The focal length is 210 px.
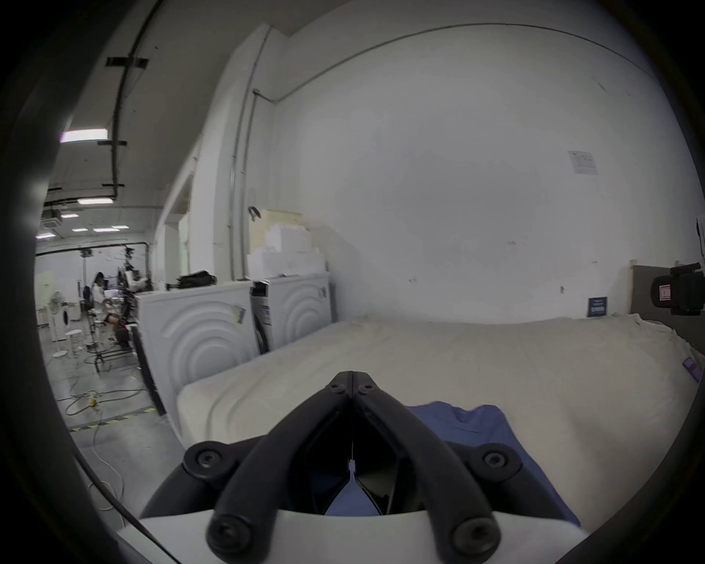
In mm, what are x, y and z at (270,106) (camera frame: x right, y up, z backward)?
(-1026, 2186, -1839)

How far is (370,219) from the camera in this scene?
4.700 feet

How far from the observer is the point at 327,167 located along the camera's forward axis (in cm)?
158.8

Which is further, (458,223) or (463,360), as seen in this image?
(458,223)

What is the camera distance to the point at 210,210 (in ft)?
5.000

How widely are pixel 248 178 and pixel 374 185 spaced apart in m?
1.320

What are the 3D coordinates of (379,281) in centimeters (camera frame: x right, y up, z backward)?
(18.7, 1.1, -144.3)

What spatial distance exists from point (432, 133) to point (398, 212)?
625mm

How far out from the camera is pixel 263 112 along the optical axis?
69.85 inches

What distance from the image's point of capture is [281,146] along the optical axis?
188.0 centimetres

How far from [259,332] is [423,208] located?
1.255 meters

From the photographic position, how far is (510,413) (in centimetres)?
33.1

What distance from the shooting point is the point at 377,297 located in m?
1.465

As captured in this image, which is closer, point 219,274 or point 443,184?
point 443,184

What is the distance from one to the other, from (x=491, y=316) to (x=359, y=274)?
0.947 m

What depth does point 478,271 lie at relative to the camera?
1.085 m

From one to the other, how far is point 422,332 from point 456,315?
0.335 m

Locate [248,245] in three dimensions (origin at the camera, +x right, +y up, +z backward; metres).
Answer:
(-1.002, 0.354, -1.823)

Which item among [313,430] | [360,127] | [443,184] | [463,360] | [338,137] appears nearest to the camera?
[313,430]

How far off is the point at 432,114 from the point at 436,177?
1.698 feet

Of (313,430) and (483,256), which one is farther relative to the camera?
(483,256)

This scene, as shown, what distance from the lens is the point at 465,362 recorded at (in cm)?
62.8

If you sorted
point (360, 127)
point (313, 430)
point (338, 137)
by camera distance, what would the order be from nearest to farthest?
point (313, 430) < point (360, 127) < point (338, 137)
